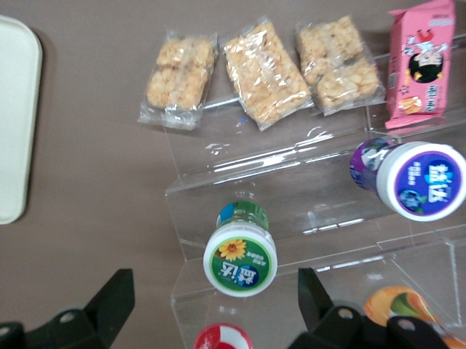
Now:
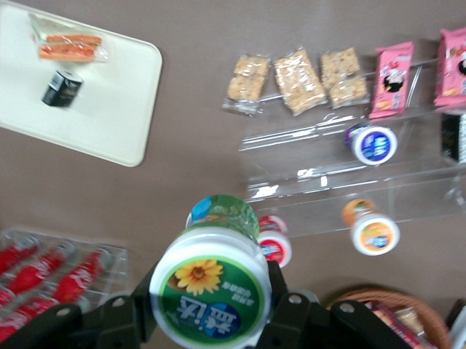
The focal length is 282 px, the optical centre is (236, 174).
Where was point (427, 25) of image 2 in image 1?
out of view
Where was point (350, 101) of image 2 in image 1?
[353, 101]
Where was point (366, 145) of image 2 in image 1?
[407, 182]
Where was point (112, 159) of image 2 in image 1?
out of view
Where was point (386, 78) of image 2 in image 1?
[414, 58]
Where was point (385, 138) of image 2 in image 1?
[447, 166]
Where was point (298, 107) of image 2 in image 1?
[265, 115]
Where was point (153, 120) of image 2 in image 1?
[36, 146]
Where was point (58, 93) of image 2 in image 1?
out of view
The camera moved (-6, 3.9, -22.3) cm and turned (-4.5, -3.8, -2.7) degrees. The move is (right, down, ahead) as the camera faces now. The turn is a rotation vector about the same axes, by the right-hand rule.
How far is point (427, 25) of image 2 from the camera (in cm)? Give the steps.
Same point in image 1: out of view, so can't triangulate
Depth by eye ≈ 50.1 cm
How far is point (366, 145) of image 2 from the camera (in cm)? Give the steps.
Same point in image 1: (407, 182)
Lens distortion: small
With the camera's turn undone = (407, 182) rotated by (4.5, 3.8, 2.7) degrees = (434, 169)
Shift in x = 434 - 366 = 68 px
Pixels from centre = 434 - 236 = 198 px
Depth = (focal length · move right - pixels from centre · move ahead) / shift = (282 · (-6) - 198 · (-22.3)) / 68 = (-1692 - (-4415.4)) / 68 = 2723.4 / 68 = 40.1 cm
